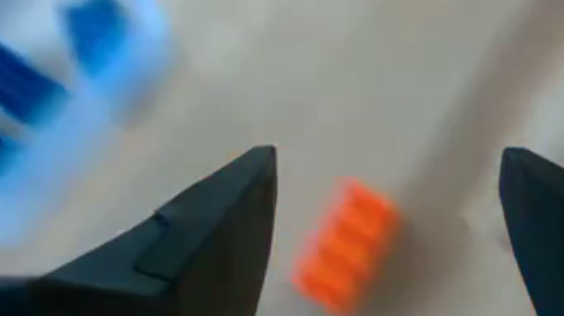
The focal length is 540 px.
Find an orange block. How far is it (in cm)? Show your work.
Pixel: (348, 246)
Opposite edges: (318, 302), (377, 193)
Span in the image = sqrt((377 - 318)^2 + (302 - 193)^2) = 124 px
Actual span: about 6.6 cm
Distance from the camera = focal length * actual span / span in the image = 540 * 6.6 / 124 = 28.7 cm
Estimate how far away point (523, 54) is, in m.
0.337
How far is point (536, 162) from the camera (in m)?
0.098
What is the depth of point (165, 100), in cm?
35.3
